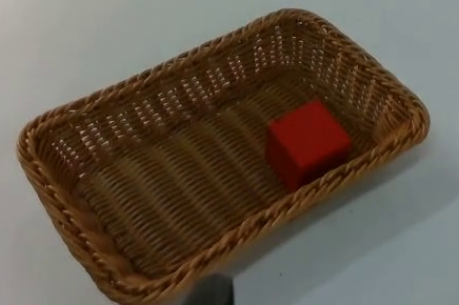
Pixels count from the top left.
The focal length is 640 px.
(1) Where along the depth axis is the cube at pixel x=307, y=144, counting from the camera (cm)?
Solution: The depth is 49.9 cm.
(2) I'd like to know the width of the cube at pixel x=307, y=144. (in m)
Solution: Looks like 0.072 m.
